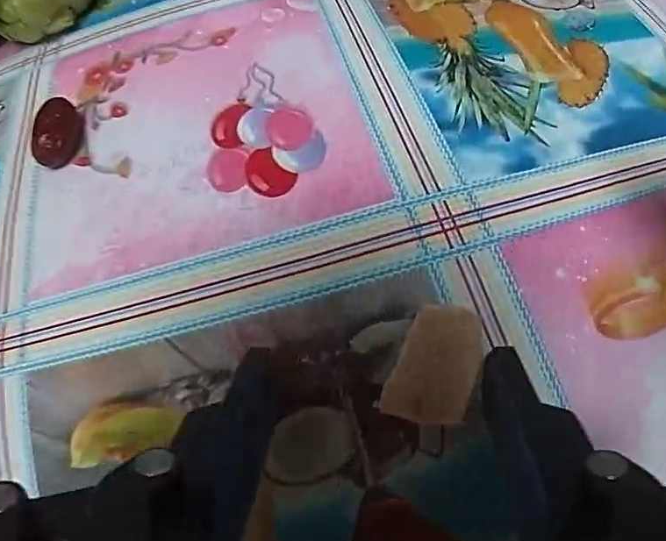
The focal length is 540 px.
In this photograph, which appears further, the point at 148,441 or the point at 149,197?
the point at 149,197

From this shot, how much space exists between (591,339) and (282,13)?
0.18m

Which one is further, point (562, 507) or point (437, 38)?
point (437, 38)

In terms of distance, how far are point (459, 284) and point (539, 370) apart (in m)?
0.03

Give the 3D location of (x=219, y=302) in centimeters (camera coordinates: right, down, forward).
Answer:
(-3.2, 0.9, 14.9)

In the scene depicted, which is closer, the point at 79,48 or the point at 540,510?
the point at 540,510

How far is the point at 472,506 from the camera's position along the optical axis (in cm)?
11.8

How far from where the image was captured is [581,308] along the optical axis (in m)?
0.14

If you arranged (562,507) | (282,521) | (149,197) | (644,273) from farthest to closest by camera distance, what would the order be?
(149,197)
(644,273)
(282,521)
(562,507)

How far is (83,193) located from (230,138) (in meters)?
0.06

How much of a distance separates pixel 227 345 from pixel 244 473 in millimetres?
55

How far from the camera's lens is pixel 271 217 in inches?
6.34

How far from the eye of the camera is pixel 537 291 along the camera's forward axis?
5.61 inches

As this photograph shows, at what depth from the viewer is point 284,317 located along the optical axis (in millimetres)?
145

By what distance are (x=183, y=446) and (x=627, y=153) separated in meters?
0.16

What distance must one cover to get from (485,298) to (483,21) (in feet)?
0.42

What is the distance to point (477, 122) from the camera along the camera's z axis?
173mm

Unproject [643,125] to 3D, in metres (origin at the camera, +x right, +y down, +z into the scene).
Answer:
(0.113, -0.052, 0.168)

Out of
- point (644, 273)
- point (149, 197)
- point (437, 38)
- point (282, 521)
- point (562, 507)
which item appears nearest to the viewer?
point (562, 507)

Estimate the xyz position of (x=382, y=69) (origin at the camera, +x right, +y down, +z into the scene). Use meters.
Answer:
(0.017, -0.074, 0.189)

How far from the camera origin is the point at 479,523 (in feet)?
0.38

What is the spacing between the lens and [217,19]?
21.3cm

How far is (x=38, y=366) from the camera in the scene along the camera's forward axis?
14.3cm
